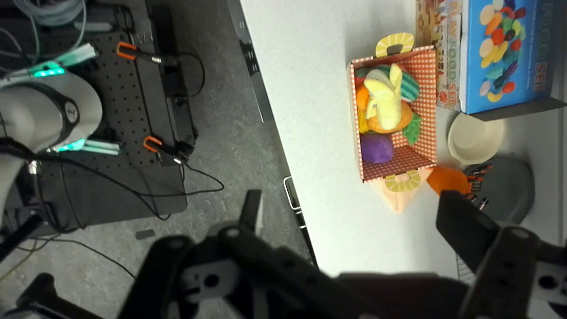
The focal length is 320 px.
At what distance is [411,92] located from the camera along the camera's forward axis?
26.57 inches

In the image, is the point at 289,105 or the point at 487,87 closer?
the point at 487,87

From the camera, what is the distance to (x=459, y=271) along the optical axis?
1.029 metres

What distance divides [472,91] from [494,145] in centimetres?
31.6

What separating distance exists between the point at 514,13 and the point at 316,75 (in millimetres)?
383

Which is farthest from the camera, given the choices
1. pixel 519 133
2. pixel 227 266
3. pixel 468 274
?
pixel 468 274

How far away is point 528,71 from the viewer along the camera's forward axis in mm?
644

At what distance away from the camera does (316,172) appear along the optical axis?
32.41 inches

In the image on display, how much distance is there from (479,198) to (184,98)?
1199mm

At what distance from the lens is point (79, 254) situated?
67.53 inches

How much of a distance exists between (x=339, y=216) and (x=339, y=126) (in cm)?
25.3

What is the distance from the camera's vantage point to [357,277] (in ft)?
0.313

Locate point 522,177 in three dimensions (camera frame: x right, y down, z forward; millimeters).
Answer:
(671, 51, 919)

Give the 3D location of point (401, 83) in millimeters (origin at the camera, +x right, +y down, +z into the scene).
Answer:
(232, -153, 645)

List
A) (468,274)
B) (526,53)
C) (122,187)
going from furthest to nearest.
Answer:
1. (468,274)
2. (122,187)
3. (526,53)

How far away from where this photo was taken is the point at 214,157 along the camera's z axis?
1638 mm

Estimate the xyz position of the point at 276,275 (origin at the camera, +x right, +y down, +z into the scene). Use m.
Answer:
(-0.002, 0.031, 0.087)

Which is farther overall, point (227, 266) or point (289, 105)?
point (289, 105)

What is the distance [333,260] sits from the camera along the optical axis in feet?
3.051

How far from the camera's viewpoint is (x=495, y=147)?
2.825ft

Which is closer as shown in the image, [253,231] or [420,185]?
[253,231]

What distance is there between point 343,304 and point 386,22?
30.16 inches

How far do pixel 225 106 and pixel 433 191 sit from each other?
101.5 cm
